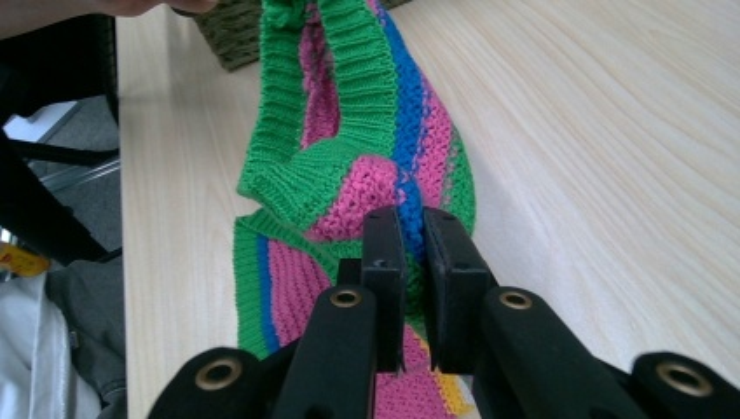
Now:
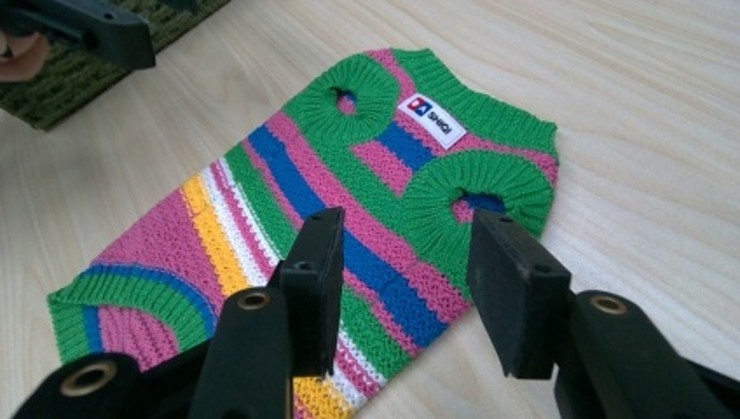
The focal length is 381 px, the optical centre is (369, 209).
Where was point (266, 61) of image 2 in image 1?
[448, 65]
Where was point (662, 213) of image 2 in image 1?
out of view
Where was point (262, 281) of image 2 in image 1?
hidden
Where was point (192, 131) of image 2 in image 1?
hidden
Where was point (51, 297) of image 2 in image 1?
[238, 220]
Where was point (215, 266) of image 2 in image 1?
hidden
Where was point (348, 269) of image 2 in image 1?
hidden
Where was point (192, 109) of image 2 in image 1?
hidden
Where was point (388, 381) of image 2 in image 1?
hidden
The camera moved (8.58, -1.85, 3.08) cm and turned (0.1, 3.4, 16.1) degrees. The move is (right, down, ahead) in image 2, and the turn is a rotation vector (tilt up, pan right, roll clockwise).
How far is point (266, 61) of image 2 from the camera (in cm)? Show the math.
In image 1: (448, 65)
Lens distortion: small
With the camera's turn undone = (448, 65) rotated by (-0.1, -3.4, -16.1) degrees = (383, 54)
Parallax in x = 383 − 266 = 117 px
Pixels from centre = 383 − 369 = 14 px
Depth = (focal length × move right − pixels from centre × move ahead) ÷ parallax = (381 × 8.58 − 14 × 3.08) ÷ 117 = (3268.98 − 43.12) ÷ 117 = 3225.86 ÷ 117 = 27.6 cm
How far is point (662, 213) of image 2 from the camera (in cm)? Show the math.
In image 1: out of view, so can't triangulate
Depth by eye ≈ 15.8 cm
